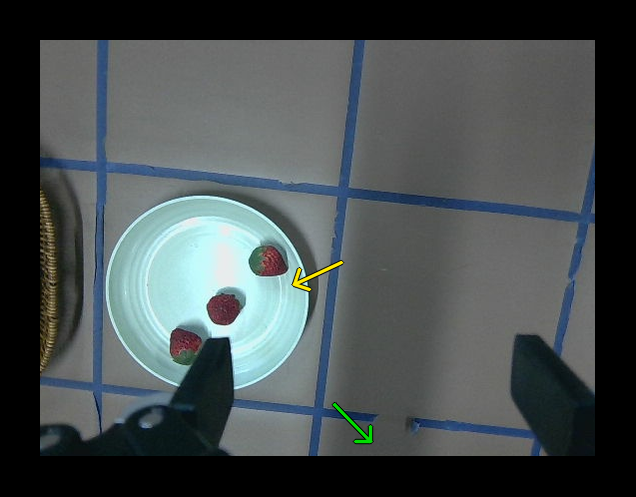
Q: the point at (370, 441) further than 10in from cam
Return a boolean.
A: true
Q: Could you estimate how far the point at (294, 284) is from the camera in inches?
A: about 18.3in
